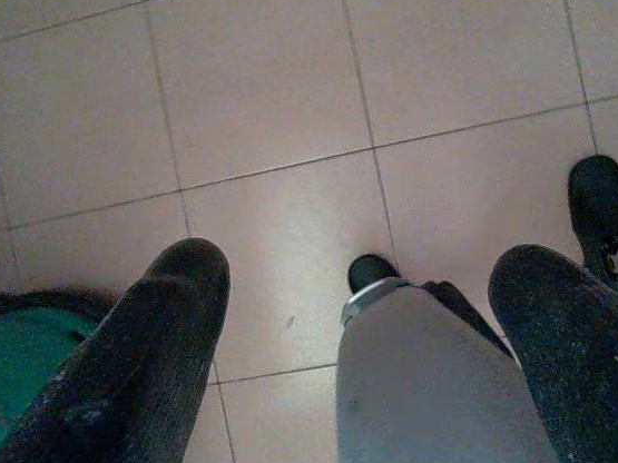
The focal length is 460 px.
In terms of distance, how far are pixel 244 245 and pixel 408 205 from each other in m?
0.24

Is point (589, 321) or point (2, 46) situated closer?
point (589, 321)

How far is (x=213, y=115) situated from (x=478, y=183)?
38.6cm

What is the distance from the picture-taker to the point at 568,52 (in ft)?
1.85

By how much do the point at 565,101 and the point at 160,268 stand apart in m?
0.63

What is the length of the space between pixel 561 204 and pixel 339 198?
0.29 metres

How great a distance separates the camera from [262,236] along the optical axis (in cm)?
64.3

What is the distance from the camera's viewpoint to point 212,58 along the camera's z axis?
655mm

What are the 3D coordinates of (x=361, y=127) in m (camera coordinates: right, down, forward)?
(0.073, -0.145, 0.624)

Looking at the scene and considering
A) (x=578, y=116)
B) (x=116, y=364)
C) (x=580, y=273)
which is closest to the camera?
(x=116, y=364)

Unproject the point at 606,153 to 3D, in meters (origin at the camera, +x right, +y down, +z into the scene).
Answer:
(0.389, -0.103, 0.568)

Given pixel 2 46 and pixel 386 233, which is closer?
pixel 386 233

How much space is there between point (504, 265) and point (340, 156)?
0.54 metres

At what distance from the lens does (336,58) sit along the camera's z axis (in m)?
0.62

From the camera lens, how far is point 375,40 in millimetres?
617

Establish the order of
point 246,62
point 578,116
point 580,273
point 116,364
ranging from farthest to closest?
point 246,62
point 578,116
point 580,273
point 116,364

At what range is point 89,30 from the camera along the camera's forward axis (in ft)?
2.26

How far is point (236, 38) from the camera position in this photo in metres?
0.65

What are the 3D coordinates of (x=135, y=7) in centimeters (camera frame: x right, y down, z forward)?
(-25.4, -33.0, 67.0)

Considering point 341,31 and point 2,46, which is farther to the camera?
point 2,46

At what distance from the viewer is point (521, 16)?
58.0 cm

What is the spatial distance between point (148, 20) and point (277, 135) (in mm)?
257

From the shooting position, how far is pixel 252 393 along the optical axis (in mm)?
662
